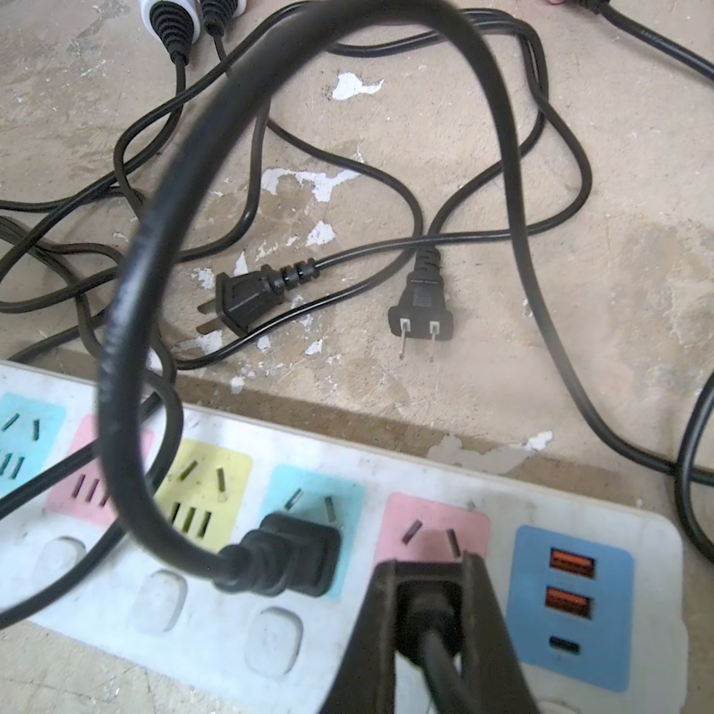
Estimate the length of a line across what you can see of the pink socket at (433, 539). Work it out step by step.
Actual span: about 3.4 cm
Edge pixels: (381, 527), (486, 552)
Span in the image = sqrt((486 - 381)^2 + (552 - 527)^2) = 108 px
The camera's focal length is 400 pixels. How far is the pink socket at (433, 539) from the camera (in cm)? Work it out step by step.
Depth = focal length * actual span / span in the image = 400 * 3.4 / 108 = 12.6 cm
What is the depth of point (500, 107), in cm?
9.5
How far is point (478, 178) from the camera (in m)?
0.202
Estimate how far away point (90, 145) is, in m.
0.257
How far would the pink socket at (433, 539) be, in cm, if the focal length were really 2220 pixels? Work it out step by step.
Depth = focal length * actual span / span in the image = 2220 * 3.4 / 108 = 69.9 cm
